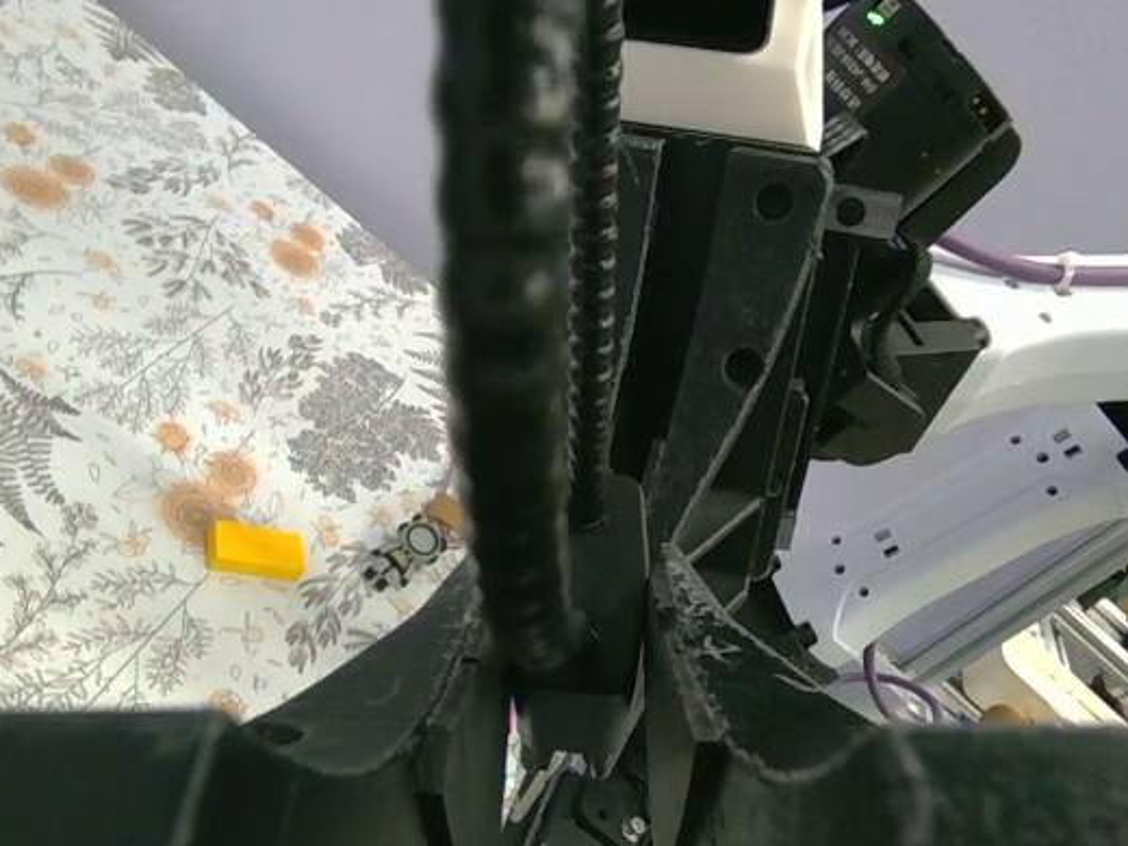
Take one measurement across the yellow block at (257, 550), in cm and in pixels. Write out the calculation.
True size: about 5.3 cm
Endpoints: (206, 542), (305, 559)
Size in the image = sqrt((305 - 206)^2 + (559 - 542)^2) = 100 px
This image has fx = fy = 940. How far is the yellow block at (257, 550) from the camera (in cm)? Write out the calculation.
Distance = focal length * true size / size in the image = 940 * 5.3 / 100 = 49.8 cm
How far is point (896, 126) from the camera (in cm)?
25.0
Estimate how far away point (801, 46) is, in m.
0.187
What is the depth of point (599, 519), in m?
0.131
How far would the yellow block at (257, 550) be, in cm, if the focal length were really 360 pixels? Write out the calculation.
Distance = focal length * true size / size in the image = 360 * 5.3 / 100 = 19.1 cm
